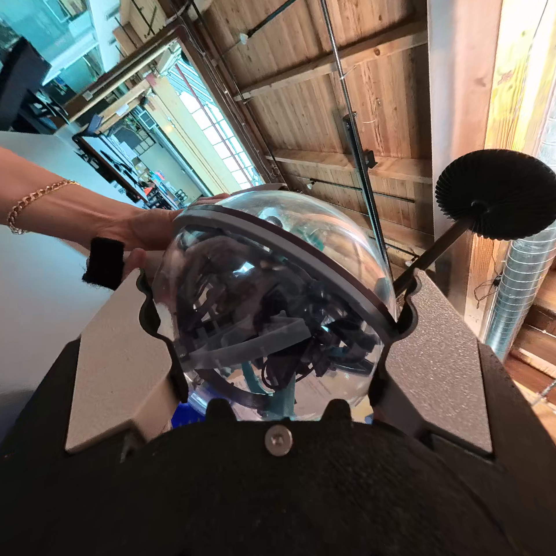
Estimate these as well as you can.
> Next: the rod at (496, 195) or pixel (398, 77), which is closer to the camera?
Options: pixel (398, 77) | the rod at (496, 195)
the rod at (496, 195)
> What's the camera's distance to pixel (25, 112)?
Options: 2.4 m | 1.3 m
2.4 m
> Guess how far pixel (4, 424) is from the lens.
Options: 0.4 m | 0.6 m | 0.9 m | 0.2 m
0.2 m
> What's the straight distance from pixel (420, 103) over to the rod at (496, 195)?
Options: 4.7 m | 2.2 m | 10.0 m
2.2 m
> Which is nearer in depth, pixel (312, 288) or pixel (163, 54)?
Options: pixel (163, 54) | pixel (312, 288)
pixel (312, 288)
